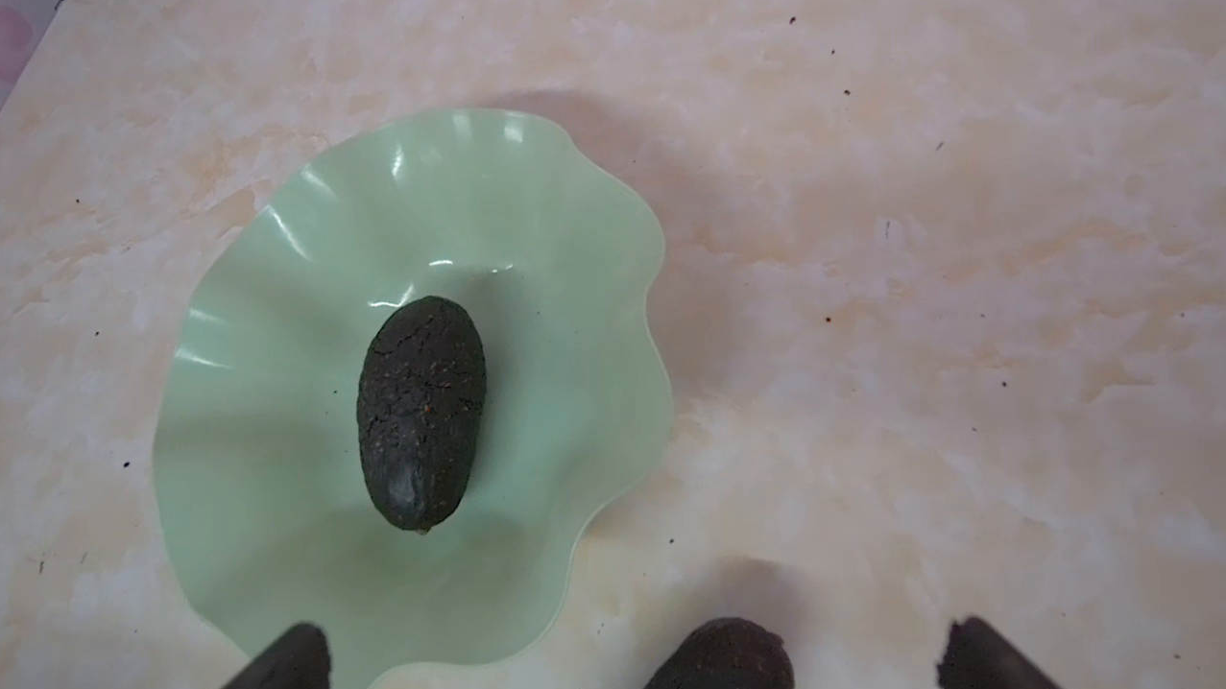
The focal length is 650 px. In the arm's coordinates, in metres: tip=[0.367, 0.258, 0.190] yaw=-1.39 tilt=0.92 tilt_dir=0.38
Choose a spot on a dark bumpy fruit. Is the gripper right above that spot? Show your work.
Dark bumpy fruit: pixel (420, 370)
Where the gripper would land: (728, 628)
Gap right in the image ≈ -0.117 m
Gap up in the image ≈ 0.089 m
Image right, in the arm's axes = (cos(yaw), sin(yaw)) = (cos(-1.39), sin(-1.39)) = (0.180, -0.984)
Image up, in the arm's axes = (-sin(yaw), cos(yaw)) = (0.984, 0.180)
Move = gap right × image right + gap up × image up = -0.117 × (0.180, -0.984) + 0.089 × (0.984, 0.180) = (0.067, 0.131) m
New position = tip + move = (0.367, 0.258) + (0.067, 0.131) = (0.434, 0.389) m
Length of the move = √(0.067² + 0.131²) = 0.147 m
Lined up (within 0.02 m)? 0.147 ≥ 0.02, so no
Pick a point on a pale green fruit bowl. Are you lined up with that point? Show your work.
Pale green fruit bowl: pixel (459, 202)
Where the gripper would land: (728, 628)
Gap right in the image ≈ -0.119 m
Gap up in the image ≈ 0.176 m
Image right, in the arm's axes = (cos(yaw), sin(yaw)) = (cos(-1.39), sin(-1.39)) = (0.180, -0.984)
Image up, in the arm's axes = (-sin(yaw), cos(yaw)) = (0.984, 0.180)
Move = gap right × image right + gap up × image up = -0.119 × (0.180, -0.984) + 0.176 × (0.984, 0.180) = (0.152, 0.149) m
New position = tip + move = (0.367, 0.258) + (0.152, 0.149) = (0.519, 0.407) m
Length of the move = √(0.152² + 0.149²) = 0.213 m
Lined up (within 0.02 m)? 0.213 ≥ 0.02, so no
